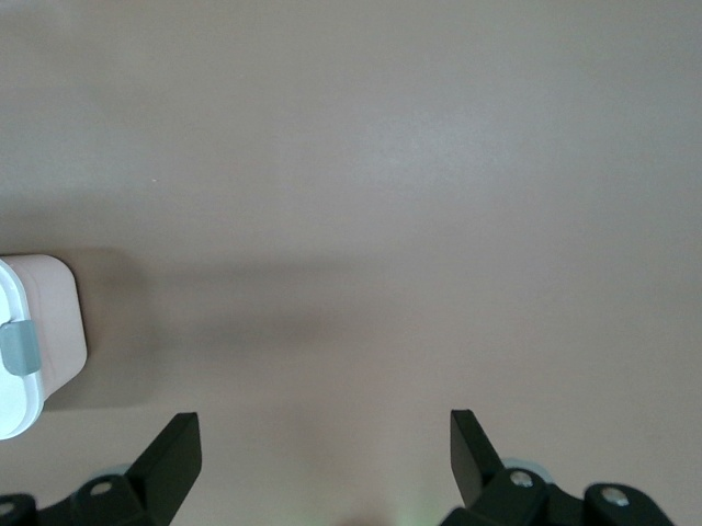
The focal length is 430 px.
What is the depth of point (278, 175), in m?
0.609
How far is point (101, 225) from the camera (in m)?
0.628
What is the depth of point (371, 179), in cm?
60.6
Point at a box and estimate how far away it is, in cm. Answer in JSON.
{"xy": [40, 330], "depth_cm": 53.2}
